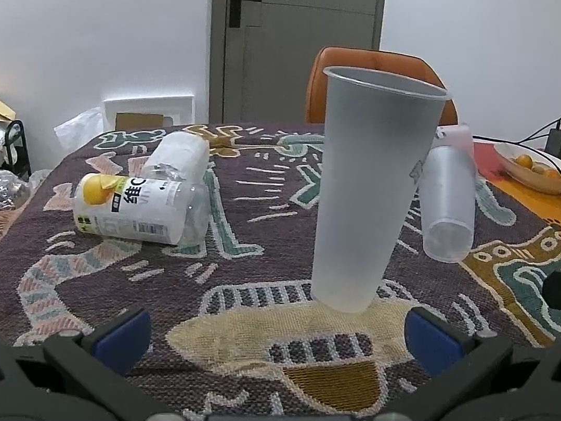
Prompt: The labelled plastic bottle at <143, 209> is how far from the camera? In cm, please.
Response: 33.4 cm

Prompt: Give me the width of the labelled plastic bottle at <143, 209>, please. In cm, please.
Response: 5.8 cm

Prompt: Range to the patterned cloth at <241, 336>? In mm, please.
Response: 273 mm

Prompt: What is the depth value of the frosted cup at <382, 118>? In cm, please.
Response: 21.5 cm

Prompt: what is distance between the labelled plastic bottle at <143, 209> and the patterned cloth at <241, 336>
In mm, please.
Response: 147 mm

